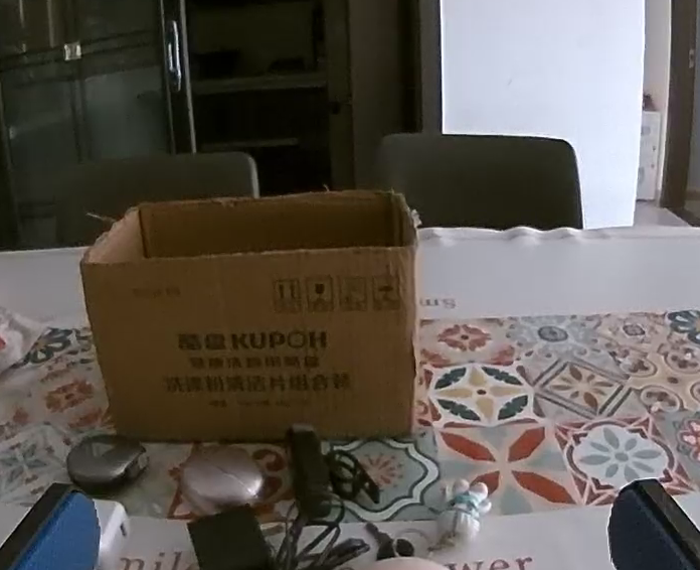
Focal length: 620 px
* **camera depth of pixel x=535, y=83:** 159 cm
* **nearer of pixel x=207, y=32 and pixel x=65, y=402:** pixel x=65, y=402
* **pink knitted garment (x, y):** not in the image
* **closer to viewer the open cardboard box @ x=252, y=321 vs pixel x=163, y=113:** the open cardboard box @ x=252, y=321
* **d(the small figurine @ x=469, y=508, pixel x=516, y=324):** 30 cm
